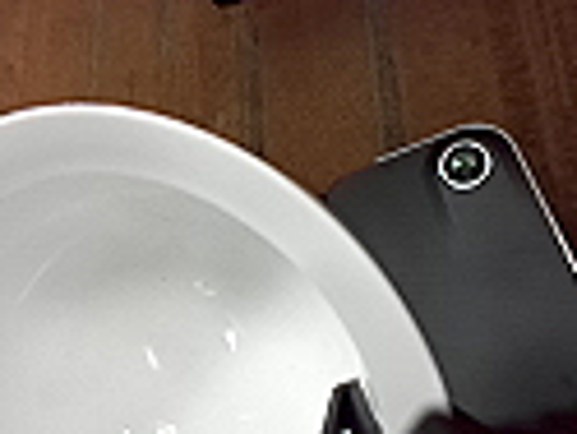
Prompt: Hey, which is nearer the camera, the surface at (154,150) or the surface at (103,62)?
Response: the surface at (154,150)

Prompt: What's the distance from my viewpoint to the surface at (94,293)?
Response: 0.154 meters

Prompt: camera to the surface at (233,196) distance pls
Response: 0.128 meters

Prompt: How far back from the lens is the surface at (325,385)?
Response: 0.142 meters

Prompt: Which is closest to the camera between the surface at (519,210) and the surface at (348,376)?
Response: the surface at (348,376)

